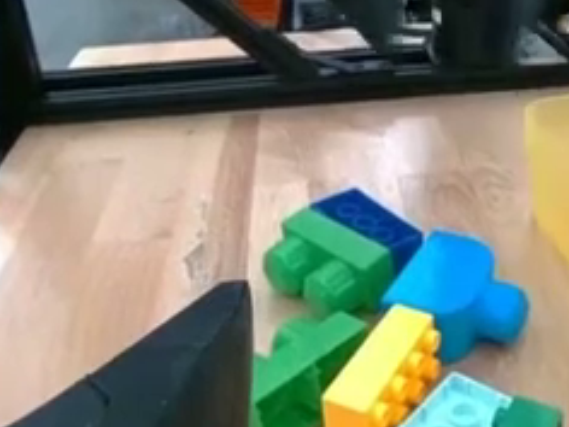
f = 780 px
In camera coordinates, the surface at (138, 27) has a depth of 318.1cm.
The scene depth at the surface at (237, 230) is 46.8cm.
Seen from the camera, of the surface at (54, 220) and the surface at (230, 63) the further one is the surface at (230, 63).
The surface at (343, 47) appears at a camera distance of 68.4cm.
The 3D distance between the surface at (95, 208) and the surface at (138, 27) comes to 281.3cm.
Relative to the camera, the surface at (452, 406) sits at a depth of 31.1cm.
